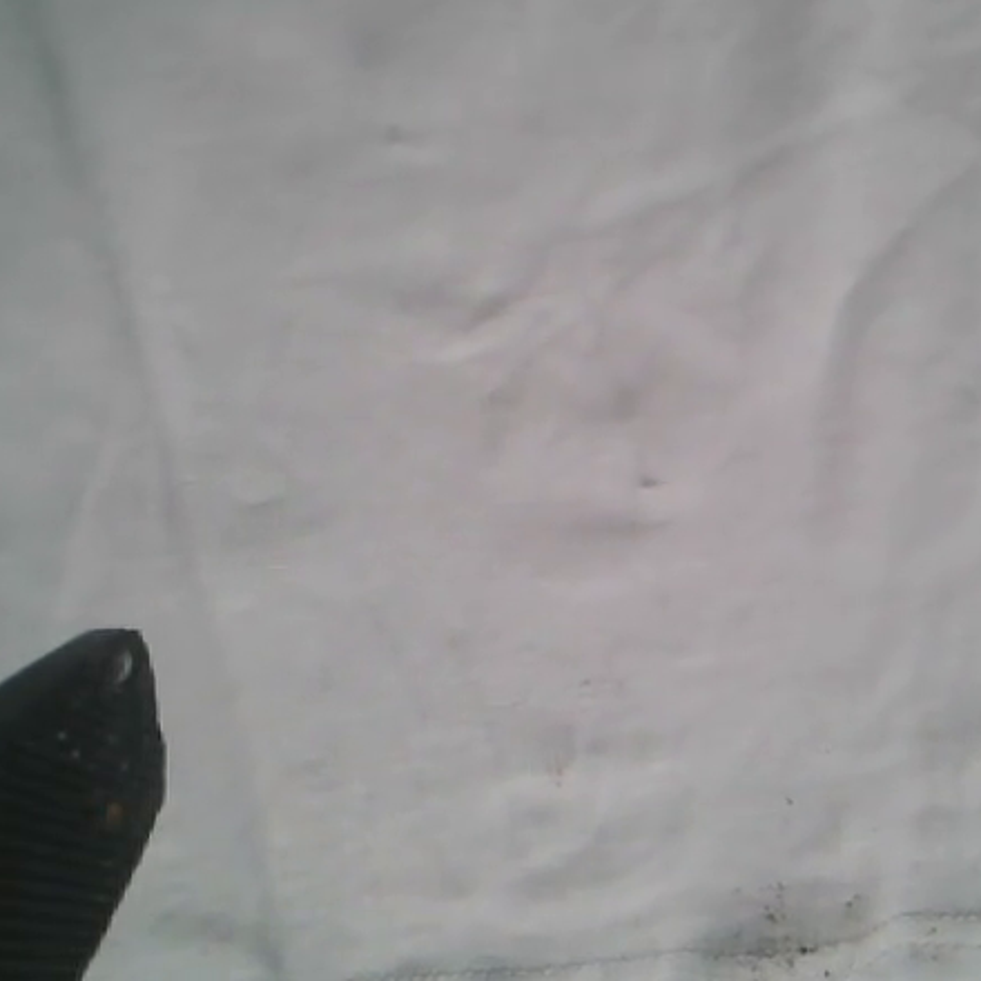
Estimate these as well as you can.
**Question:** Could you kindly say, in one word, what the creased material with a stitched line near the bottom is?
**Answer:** Fabric

**Question:** The gripper needs to line up with the hem at pixel (814, 939); what side-to-side move does that take?
**Answer:** 48mm to the right

**Question:** Camera distance of the hem at pixel (814, 939)?
**Answer:** Approx. 235mm

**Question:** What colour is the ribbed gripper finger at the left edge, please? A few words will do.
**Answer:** Black or very dark

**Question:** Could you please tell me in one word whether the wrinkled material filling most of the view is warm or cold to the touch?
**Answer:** Unknown

